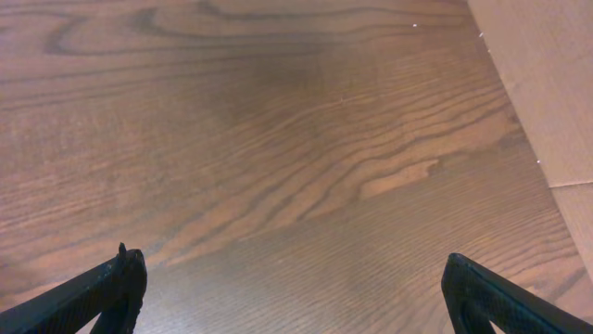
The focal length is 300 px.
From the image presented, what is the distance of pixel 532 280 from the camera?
1.263ft

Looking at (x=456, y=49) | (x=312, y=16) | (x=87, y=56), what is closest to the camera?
(x=87, y=56)

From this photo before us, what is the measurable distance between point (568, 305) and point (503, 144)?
0.223 metres

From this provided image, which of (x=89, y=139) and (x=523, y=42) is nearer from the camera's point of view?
(x=89, y=139)

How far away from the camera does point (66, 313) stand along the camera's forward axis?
6.4 cm

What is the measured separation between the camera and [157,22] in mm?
351

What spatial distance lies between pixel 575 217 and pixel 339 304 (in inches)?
13.85

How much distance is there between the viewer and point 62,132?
305 mm

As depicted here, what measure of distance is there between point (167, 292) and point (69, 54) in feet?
0.898

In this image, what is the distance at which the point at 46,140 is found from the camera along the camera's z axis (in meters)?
0.300

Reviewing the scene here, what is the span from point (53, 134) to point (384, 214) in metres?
0.370

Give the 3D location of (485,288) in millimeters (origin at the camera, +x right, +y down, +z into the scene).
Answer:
(48, 31, 75)

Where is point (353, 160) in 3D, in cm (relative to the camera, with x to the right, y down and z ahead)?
(7.2, -0.6, 36.5)

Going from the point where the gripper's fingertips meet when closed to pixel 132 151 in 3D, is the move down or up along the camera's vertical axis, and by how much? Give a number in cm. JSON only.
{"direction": "up", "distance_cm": 5.0}

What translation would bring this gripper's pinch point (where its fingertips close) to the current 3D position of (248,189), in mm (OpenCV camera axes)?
(-49, -8, 237)

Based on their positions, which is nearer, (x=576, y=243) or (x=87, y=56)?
(x=87, y=56)

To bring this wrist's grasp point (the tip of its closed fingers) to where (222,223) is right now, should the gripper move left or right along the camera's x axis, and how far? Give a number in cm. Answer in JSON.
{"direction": "left", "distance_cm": 7.5}

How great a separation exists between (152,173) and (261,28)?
0.220 metres

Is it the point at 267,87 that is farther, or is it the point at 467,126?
the point at 467,126

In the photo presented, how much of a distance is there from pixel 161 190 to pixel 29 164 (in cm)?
12.7

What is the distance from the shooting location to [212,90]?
13.69 inches

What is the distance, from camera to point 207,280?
305mm

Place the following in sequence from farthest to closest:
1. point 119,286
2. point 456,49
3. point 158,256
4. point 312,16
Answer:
point 456,49 > point 312,16 > point 158,256 > point 119,286

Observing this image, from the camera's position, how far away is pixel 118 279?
0.081 metres

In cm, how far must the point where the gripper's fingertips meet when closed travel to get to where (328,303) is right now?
25.9

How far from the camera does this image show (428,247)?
36.3 centimetres

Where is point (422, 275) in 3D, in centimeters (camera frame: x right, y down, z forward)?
(15.3, 12.9, 35.3)
